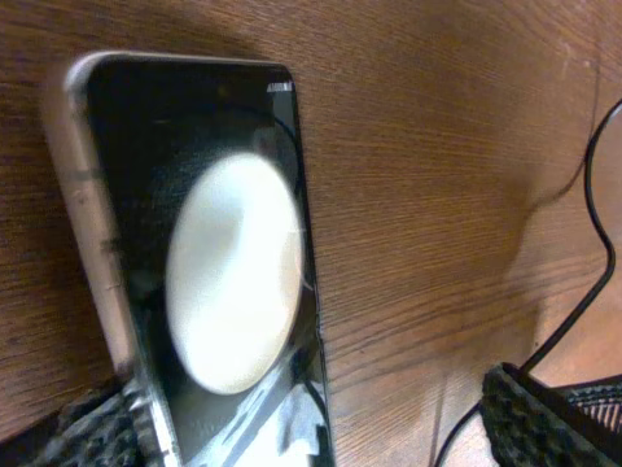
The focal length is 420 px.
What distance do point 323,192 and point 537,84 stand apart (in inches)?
6.60

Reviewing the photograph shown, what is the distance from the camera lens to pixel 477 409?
249 millimetres

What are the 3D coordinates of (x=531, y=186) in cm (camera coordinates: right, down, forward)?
(13.5, -2.9, 24.8)

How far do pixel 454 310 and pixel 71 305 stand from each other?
174mm

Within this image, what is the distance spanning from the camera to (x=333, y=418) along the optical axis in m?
0.167

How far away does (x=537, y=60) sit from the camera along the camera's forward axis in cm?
22.6

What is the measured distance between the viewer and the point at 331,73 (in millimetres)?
137

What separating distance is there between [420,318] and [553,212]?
153 mm

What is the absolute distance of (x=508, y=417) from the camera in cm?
8.6

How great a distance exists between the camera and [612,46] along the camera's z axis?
298 mm

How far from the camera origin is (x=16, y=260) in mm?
92

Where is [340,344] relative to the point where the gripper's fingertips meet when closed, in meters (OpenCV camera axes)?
(0.006, 0.009, 0.067)

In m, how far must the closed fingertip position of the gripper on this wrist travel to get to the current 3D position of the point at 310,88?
0.088

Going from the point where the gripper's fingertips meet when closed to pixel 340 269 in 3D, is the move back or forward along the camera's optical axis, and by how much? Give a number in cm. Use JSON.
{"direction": "forward", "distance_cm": 6.0}

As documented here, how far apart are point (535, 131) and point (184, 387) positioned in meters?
0.234

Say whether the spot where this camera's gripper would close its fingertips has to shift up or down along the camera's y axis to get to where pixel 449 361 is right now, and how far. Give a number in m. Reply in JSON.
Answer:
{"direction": "down", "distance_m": 0.034}

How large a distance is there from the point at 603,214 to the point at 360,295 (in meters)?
0.306

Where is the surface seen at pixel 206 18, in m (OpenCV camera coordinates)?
(-0.027, -0.055, 0.109)

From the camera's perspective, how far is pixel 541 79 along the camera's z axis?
233 millimetres

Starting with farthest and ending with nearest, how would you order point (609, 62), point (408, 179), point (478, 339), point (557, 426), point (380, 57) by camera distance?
point (609, 62)
point (478, 339)
point (408, 179)
point (380, 57)
point (557, 426)

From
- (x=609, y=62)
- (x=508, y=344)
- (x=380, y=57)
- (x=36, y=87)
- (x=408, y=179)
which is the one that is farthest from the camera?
(x=609, y=62)

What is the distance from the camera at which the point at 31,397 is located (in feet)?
0.324

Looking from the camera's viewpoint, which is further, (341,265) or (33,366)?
(341,265)

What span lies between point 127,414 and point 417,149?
14.0 centimetres

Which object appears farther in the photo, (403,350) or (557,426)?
(403,350)

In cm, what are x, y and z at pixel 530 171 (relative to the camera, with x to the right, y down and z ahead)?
(13.2, -3.7, 24.4)
